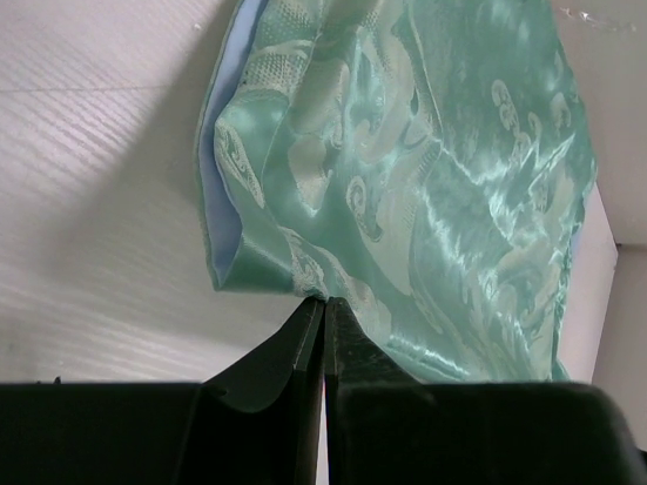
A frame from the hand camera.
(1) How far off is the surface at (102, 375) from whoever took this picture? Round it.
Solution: Roughly 16 cm.
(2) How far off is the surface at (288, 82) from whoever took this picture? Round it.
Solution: Roughly 20 cm.
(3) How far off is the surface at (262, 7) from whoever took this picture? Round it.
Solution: Roughly 20 cm.
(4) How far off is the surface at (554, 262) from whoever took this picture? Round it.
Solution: Roughly 46 cm.
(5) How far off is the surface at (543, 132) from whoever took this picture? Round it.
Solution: Roughly 38 cm.
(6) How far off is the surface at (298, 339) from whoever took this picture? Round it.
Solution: Roughly 10 cm.
